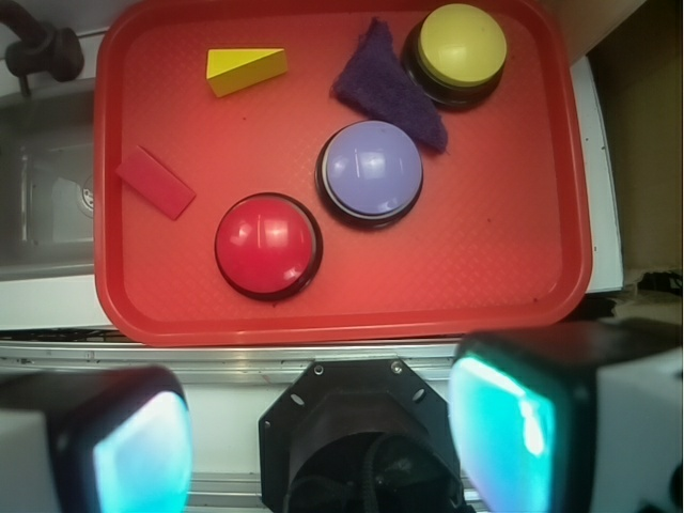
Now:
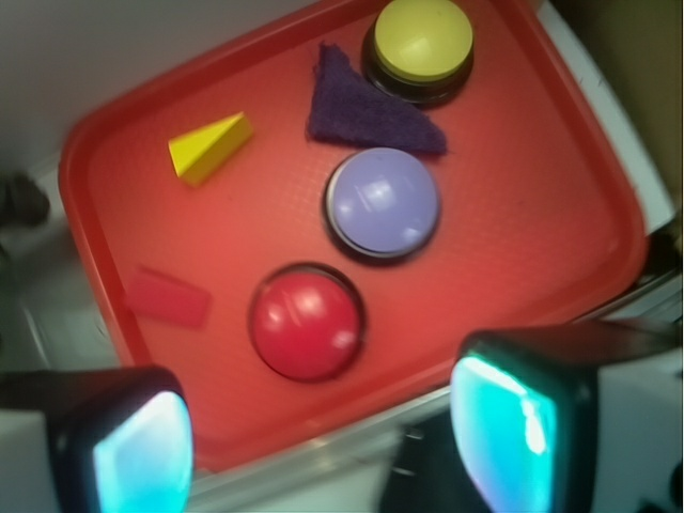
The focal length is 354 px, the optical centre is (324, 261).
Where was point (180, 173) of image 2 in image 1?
[209, 80]
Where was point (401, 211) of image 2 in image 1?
[383, 182]
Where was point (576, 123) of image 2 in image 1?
[564, 173]
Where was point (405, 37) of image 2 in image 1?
[446, 39]
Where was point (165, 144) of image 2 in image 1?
[205, 51]
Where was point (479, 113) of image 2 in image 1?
[485, 132]
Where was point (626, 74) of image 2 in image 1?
[627, 149]
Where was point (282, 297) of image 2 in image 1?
[255, 219]
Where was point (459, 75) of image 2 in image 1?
[480, 90]
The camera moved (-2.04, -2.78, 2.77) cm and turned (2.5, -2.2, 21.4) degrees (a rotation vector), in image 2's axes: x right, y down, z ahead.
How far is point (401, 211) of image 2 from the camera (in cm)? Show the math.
In image 1: (383, 182)
Lens distortion: small
With the camera's turn undone = (383, 182) rotated by (-2.5, 2.2, -21.4) degrees = (366, 179)
Parallax in x = 366 − 401 = -35 px
Pixels from centre = 366 − 324 = 42 px
Depth = (focal length × move right − pixels from centre × move ahead) / parallax = (354 × (-2.04) − 42 × 2.77) / (-35) = (-722.16 − 116.34) / (-35) = -838.5 / (-35) = 24.0 cm
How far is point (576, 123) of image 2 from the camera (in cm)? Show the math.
In image 1: (564, 173)
Lens distortion: too large to triangulate
Depth by eye ≈ 26.3 cm
